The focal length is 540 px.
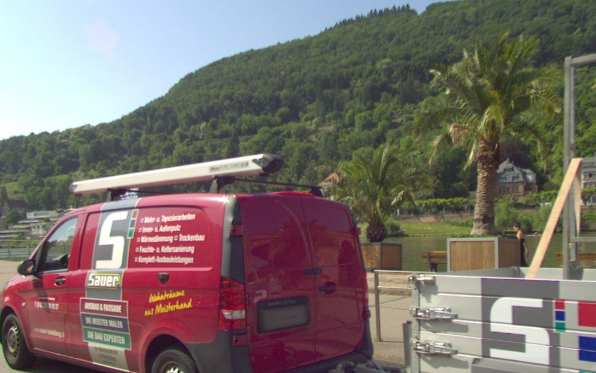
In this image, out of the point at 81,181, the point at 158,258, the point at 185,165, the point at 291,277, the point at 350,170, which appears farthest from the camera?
the point at 350,170

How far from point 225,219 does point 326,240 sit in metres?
0.79

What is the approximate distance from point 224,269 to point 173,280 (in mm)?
553

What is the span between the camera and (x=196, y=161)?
454cm

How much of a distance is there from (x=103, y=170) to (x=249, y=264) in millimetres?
2300

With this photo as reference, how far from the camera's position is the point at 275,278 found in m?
3.71

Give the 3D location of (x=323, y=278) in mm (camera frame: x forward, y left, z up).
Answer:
(4035, -185, -669)

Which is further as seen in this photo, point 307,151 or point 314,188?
point 314,188

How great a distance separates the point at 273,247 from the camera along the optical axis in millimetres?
3743

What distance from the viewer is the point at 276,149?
3.95 metres

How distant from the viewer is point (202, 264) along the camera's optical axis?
4005mm

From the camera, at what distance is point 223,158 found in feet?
14.2

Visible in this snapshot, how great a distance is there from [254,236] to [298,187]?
0.63 meters

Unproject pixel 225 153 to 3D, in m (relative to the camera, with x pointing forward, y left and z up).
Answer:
(4.31, 0.57, 0.25)

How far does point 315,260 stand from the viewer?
13.2 ft

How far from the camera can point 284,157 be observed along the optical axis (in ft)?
12.7

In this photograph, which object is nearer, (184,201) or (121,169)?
(184,201)

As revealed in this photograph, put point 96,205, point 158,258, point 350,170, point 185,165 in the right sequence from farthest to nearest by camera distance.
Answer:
point 350,170
point 96,205
point 185,165
point 158,258

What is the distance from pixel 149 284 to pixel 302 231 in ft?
4.41

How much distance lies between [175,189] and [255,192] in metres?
0.93

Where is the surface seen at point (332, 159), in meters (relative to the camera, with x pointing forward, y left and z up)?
(19.09, -1.16, 0.90)

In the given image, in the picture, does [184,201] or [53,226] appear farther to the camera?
[53,226]

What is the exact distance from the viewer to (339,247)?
429cm
